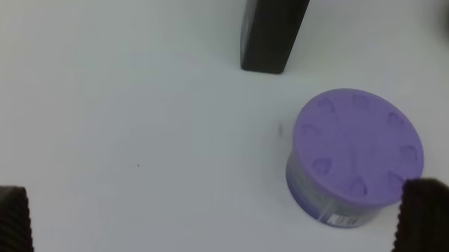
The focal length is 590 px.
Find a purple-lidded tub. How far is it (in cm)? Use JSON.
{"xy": [356, 146], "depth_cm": 35.0}
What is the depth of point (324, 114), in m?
0.362
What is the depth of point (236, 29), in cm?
46.7
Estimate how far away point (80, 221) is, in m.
0.366
